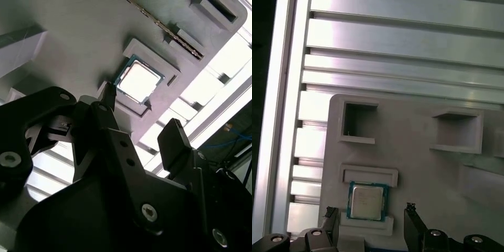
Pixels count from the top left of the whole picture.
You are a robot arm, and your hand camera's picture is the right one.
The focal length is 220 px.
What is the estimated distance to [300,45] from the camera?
230mm

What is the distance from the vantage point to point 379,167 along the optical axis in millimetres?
225

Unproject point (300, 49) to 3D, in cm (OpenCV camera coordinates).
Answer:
(-8.3, -8.3, 22.9)

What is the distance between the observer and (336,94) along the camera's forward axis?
0.226 metres

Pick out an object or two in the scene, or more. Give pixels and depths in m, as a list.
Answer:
- cpu (366,201): 0.209 m

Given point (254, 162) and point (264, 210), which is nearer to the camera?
point (264, 210)

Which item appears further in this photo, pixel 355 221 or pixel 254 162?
pixel 254 162

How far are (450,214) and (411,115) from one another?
0.111m

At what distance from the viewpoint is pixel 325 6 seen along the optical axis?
0.768 feet

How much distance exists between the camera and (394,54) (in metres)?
0.239

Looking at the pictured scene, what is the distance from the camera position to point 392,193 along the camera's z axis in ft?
0.740

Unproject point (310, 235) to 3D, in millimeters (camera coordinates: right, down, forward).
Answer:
(-31, 51, 98)

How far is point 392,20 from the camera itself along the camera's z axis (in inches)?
9.49

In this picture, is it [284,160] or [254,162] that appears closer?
[284,160]

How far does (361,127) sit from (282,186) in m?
0.106

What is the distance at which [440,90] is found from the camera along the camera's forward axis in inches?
9.57

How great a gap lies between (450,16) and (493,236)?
24.2cm

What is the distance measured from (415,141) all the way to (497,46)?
141mm
